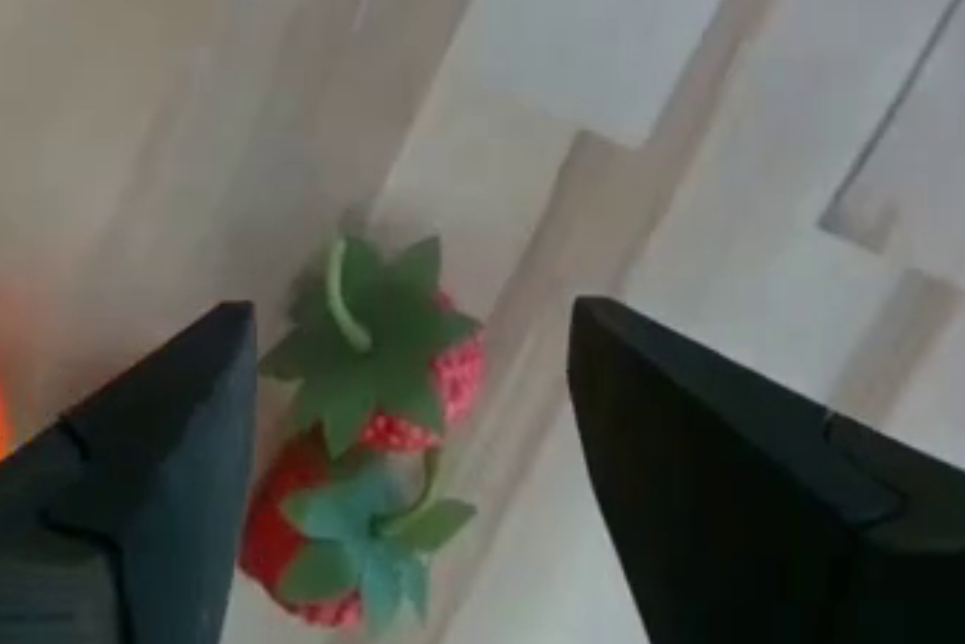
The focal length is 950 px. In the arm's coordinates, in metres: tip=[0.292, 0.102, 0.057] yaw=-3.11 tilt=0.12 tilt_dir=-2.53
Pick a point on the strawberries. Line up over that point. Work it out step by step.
Strawberries: pixel (365, 425)
Going straight down, the gripper lands at: (364, 185)
Gap right in the picture ≈ -0.002 m
Gap up in the picture ≈ -0.038 m
Picture right, in the arm's axes = (cos(yaw), sin(yaw)) = (cos(-3.11), sin(-3.11)) = (-1.000, -0.032)
Picture up, in the arm's axes = (-sin(yaw), cos(yaw)) = (0.032, -1.000)
Move = gap right * picture right + gap up * picture up = -0.002 * (-1.000, -0.032) + (-0.038) * (0.032, -1.000) = (0.001, 0.038) m
Goal = tip + move = (0.292, 0.102) + (0.001, 0.038) = (0.293, 0.140) m
Distance to move = sqrt(0.001^2 + 0.038^2) = 0.038 m
Lined up before moving (within 0.02 m)? 0.038 >= 0.02, so no
